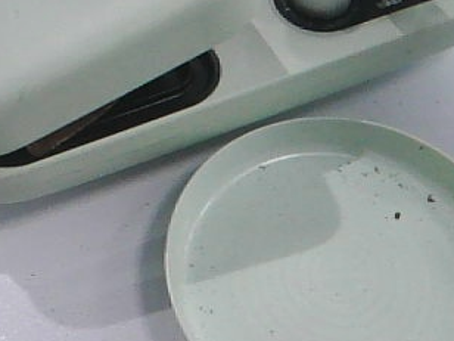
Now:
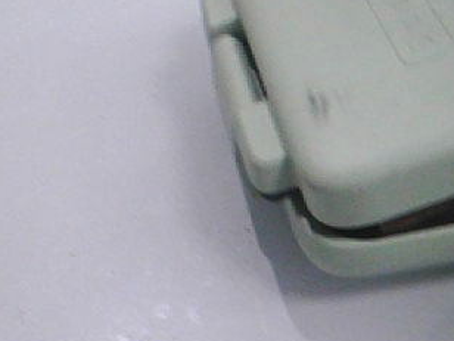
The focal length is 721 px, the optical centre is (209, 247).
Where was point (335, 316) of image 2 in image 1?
[10, 244]
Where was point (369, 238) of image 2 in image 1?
[18, 164]
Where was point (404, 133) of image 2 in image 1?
[29, 46]
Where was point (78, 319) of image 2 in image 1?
out of view
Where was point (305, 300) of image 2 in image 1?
out of view
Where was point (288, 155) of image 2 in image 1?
out of view
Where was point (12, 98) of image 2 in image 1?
out of view
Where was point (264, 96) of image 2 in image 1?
out of view
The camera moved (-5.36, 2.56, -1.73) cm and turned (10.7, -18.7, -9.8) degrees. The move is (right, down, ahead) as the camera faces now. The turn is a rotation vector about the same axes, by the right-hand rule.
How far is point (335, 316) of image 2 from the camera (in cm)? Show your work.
Same point in image 1: (10, 244)
Lens distortion: small
Corrected for the turn = (10, 244) rotated by (-10.7, 18.7, 9.8) degrees = (241, 365)
Disparity in x = 241 − 335 = -94 px
Pixels from centre = 241 − 209 = 32 px
Depth = (focal length × move right − pixels from centre × move ahead) ÷ disparity = (721 × (-5.36) − 32 × (-1.73)) ÷ (-94) = (-3864.56 − (-55.36)) ÷ (-94) = -3809.2 ÷ (-94) = 40.5 cm
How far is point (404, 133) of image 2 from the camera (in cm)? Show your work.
Same point in image 1: (29, 46)
Lens distortion: small
Corrected for the turn = (29, 46) rotated by (-10.7, 18.7, 9.8) degrees = (293, 182)
Disparity in x = 293 − 404 = -111 px
Pixels from centre = 293 − 209 = 84 px
Depth = (focal length × move right − pixels from centre × move ahead) ÷ disparity = (721 × (-5.36) − 84 × (-1.73)) ÷ (-111) = (-3864.56 − (-145.32)) ÷ (-111) = -3719.24 ÷ (-111) = 33.5 cm
